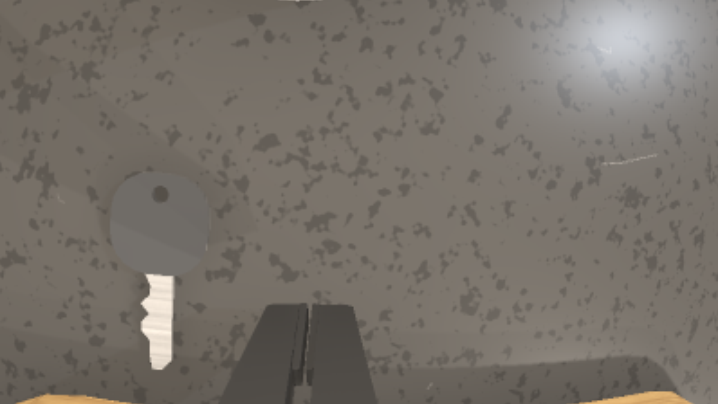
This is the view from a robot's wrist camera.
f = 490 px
Question: What distance along the pointing axis separates the jaws from the key at column 159, row 246? Use a full sentence.
Answer: The axial distance from the jaws to the key at column 159, row 246 is 0.9 centimeters.

Question: Measured only along the gripper's pointing direction, how far away from the fingertips is pixel column 417, row 300? Use a full sentence.
Answer: The along-axis distance from the fingertips to pixel column 417, row 300 works out to 1.7 centimeters.

Question: Report the distance pixel column 576, row 38 lies ahead of the fingertips along the gripper's heading. Use a full sentence.
Answer: Projected onto the approach axis, the distance from the fingertips to pixel column 576, row 38 comes to 5.0 centimeters.

Question: how much left or right till im lined up with the key at column 159, row 246
Use a full sentence.
Answer: The arm's lateral step to align the jaws with the key at column 159, row 246 is 3.5 centimeters to the left.

Question: What lateral correction lines the TCP up with pixel column 417, row 300? Use a full sentence.
Answer: Compared with the fingertips, pixel column 417, row 300 sits off to the side by 2.5 centimeters to the right.

